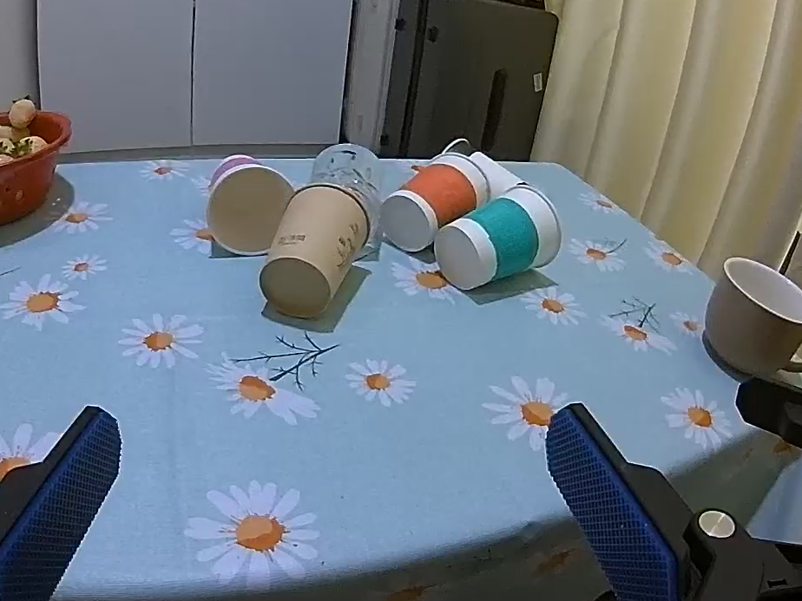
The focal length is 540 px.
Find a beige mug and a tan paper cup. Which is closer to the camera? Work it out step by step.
Beige mug: pixel (756, 314), depth ≈ 31.8 cm
Tan paper cup: pixel (322, 232), depth ≈ 36.9 cm
Depths: 31.8 < 36.9
Answer: beige mug
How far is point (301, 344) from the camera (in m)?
0.351
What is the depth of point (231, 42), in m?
1.555
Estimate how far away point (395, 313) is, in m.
0.390
